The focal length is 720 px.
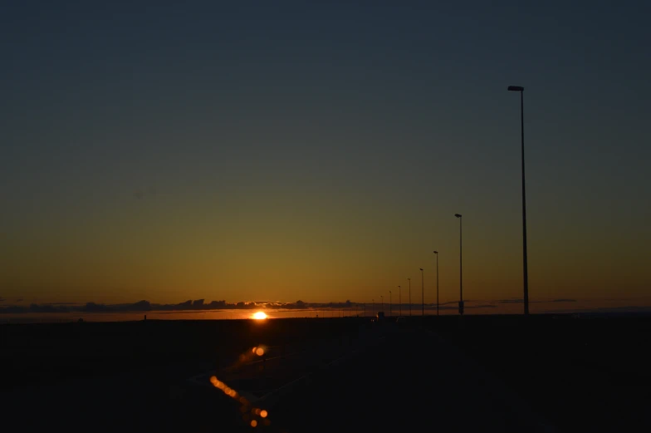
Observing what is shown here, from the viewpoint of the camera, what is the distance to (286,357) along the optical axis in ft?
119

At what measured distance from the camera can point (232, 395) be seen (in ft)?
61.6

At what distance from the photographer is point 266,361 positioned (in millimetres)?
33656

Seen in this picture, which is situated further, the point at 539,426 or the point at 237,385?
the point at 237,385

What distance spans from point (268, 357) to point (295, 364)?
5857mm

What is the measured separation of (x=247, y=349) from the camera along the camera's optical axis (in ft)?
150

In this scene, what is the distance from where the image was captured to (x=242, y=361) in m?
33.2

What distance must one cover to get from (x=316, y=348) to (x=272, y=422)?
32488 mm

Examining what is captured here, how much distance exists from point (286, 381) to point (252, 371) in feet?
15.4

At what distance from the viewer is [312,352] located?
40875 millimetres

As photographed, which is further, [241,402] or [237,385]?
[237,385]

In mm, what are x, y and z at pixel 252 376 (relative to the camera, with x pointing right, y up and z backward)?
(-2532, -5555, -24984)

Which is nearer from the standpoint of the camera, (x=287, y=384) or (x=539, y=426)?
(x=539, y=426)

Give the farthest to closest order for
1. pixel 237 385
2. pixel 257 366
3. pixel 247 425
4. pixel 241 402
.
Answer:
pixel 257 366 → pixel 237 385 → pixel 241 402 → pixel 247 425

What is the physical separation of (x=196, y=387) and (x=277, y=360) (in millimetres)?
13541

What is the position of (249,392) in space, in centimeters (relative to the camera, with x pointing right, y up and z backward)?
(-206, -477, -1944)

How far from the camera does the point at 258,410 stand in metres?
15.6

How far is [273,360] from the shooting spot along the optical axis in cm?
3434

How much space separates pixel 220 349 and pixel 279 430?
34429mm

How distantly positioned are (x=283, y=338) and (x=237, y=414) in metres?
52.2

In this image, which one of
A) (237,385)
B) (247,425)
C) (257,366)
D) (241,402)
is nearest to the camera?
(247,425)

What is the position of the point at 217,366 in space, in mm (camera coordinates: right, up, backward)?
(-4538, -6295, -30031)

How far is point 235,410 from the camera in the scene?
51.1 ft
